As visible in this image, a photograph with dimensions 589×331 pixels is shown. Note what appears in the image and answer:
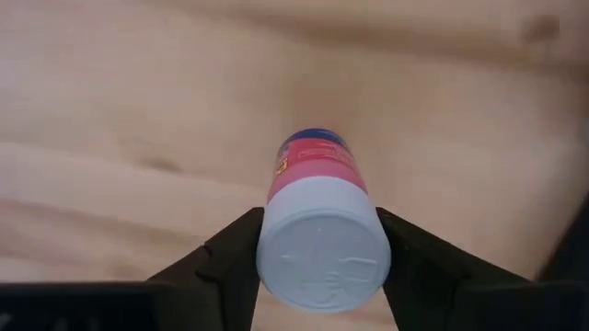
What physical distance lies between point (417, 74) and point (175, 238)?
0.176 meters

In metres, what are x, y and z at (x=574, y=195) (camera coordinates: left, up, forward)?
(-0.154, -0.015, 0.162)

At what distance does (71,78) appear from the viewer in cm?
16.2

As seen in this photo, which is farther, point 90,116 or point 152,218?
point 152,218

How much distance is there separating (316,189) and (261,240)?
0.020 m

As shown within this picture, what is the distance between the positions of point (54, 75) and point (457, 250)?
0.206 m

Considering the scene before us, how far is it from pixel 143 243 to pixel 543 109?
0.809 feet

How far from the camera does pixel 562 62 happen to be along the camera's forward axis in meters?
0.137

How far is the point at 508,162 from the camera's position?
0.158 metres

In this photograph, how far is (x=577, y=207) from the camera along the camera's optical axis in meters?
0.164

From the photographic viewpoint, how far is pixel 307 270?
8.2 centimetres

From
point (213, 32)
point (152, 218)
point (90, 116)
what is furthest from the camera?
point (152, 218)

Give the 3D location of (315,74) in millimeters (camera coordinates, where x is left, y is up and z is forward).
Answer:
(-11, 47, 150)

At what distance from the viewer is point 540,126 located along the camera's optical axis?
0.149 metres

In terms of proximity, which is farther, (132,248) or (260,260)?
(132,248)

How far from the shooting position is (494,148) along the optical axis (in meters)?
0.156

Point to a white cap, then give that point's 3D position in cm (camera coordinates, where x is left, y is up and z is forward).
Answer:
[322, 241], at (-0.8, -1.9, 7.9)

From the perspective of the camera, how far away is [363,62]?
5.72 inches
